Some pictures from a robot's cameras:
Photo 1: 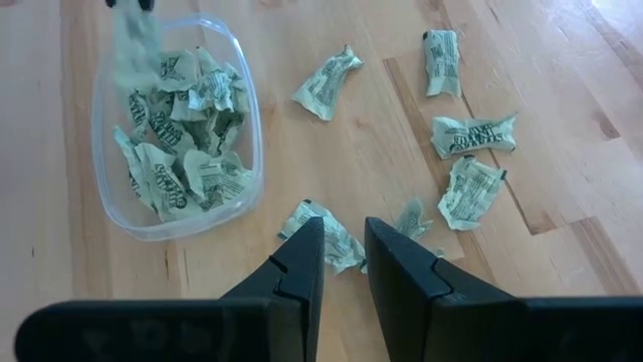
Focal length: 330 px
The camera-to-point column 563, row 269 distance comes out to 0.19 meters.
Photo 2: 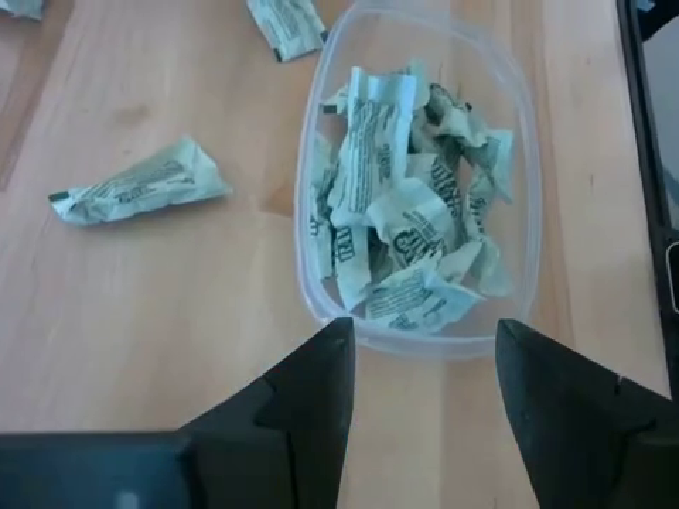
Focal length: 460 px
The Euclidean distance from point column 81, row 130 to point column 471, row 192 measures 0.16 meters.
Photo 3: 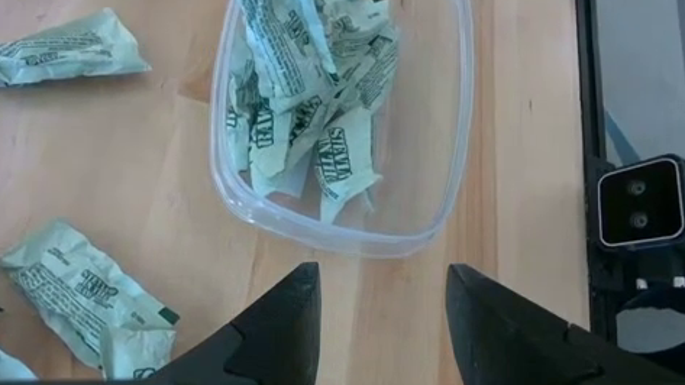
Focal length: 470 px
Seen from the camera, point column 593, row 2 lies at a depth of 0.33 meters.
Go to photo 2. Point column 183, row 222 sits 0.19 meters from the camera.
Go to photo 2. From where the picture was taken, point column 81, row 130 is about 0.19 meters away.
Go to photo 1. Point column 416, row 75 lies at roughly 0.25 meters from the camera.
